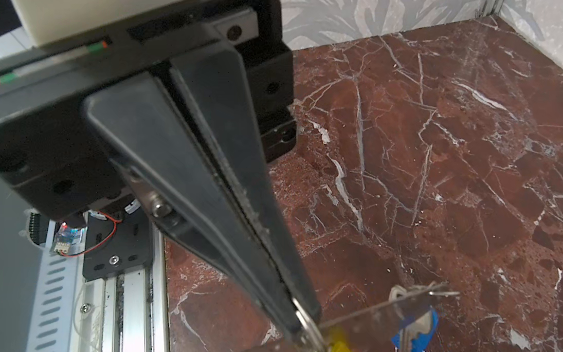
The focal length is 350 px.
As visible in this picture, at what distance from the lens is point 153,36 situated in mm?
121

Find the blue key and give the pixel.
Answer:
[417,338]

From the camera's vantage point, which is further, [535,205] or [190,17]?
[535,205]

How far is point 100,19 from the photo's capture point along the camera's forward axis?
0.375ft

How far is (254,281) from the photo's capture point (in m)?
0.092

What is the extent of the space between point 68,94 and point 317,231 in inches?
13.70

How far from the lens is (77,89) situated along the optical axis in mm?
100

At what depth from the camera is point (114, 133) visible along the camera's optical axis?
9.7cm

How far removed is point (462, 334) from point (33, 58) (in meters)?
0.387

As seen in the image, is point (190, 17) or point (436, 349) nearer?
point (190, 17)

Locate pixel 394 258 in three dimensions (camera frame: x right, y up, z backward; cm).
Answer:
(13.2, -9.0, -39.1)

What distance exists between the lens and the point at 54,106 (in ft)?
0.325

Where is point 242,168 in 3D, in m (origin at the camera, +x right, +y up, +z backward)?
(-0.011, 0.002, -0.100)

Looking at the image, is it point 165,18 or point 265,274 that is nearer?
point 265,274

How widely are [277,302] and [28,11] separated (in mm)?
98

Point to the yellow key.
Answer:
(341, 350)

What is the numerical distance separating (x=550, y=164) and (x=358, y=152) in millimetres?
274

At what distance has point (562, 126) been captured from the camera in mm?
497

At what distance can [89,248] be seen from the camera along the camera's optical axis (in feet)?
1.384
